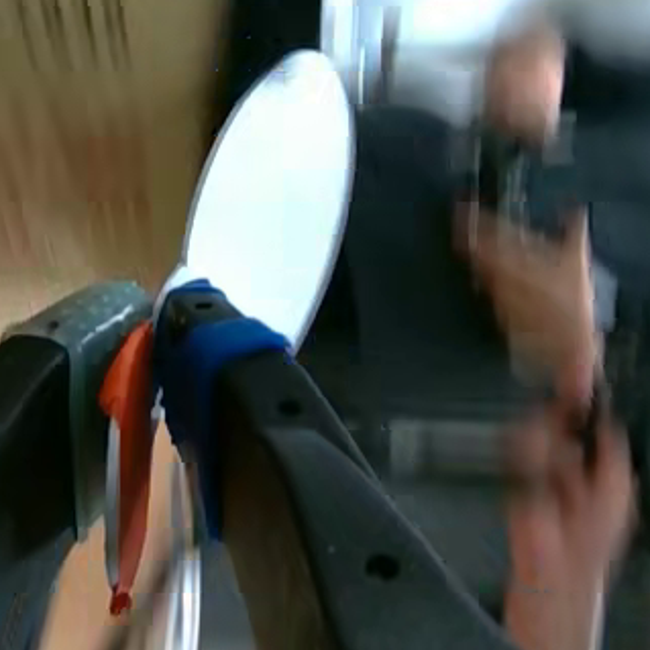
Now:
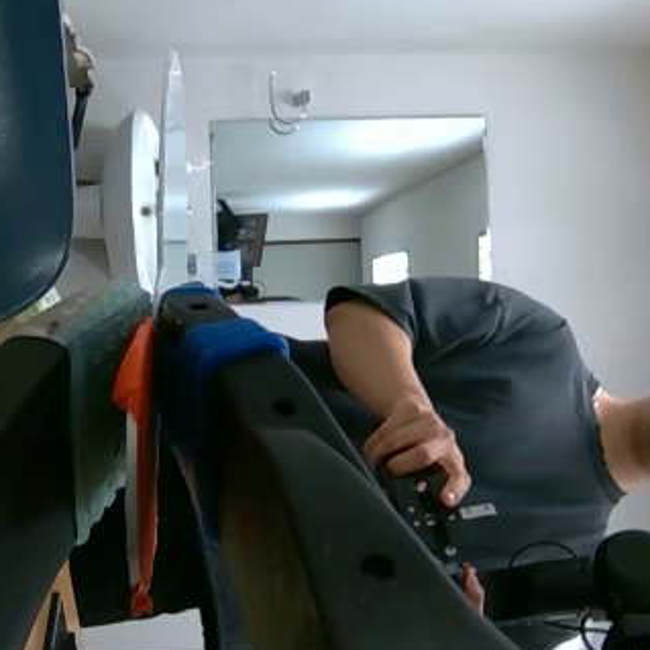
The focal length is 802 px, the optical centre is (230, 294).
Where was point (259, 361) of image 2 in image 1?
on the gripper
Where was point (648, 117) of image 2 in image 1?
out of view
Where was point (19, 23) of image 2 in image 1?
out of view
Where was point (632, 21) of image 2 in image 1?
out of view
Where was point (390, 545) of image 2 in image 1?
on the gripper
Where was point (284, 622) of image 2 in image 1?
on the gripper
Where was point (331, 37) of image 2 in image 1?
out of view
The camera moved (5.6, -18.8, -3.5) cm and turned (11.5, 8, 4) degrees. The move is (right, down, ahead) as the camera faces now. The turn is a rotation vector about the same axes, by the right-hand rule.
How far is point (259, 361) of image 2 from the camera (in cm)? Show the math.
Match in image 1: it moves with the camera, so can't triangulate
Estimated depth: about 10.1 cm
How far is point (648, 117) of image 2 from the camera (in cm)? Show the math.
Match in image 1: out of view, so can't triangulate
Estimated depth: about 265.1 cm
